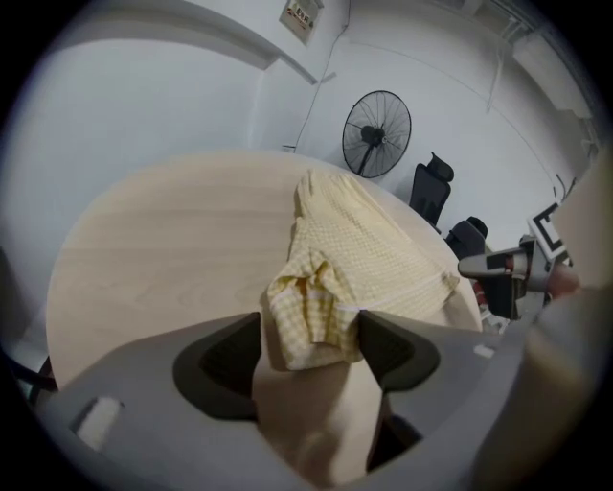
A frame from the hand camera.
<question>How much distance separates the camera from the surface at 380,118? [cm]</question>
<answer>88.0</answer>
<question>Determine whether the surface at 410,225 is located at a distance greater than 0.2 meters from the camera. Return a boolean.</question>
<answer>true</answer>
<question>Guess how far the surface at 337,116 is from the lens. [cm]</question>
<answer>122.5</answer>
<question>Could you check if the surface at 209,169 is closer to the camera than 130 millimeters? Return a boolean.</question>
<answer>false</answer>
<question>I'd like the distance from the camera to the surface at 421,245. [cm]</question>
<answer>28.3</answer>
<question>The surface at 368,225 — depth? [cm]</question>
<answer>24.5</answer>
